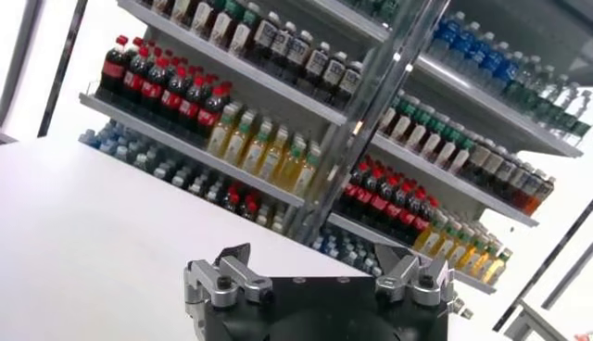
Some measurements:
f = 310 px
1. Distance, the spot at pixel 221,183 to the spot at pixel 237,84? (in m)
Roughly 0.459 metres.
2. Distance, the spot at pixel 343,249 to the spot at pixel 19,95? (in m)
Roughly 1.885 metres.
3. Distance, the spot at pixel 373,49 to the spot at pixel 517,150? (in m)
Roughly 1.058 metres.
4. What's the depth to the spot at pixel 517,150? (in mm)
Roughly 1617 millimetres from the viewpoint.
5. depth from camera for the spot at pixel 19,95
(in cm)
About 163.0 centimetres from the camera.
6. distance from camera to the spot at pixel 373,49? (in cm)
Looks like 115.7 centimetres.
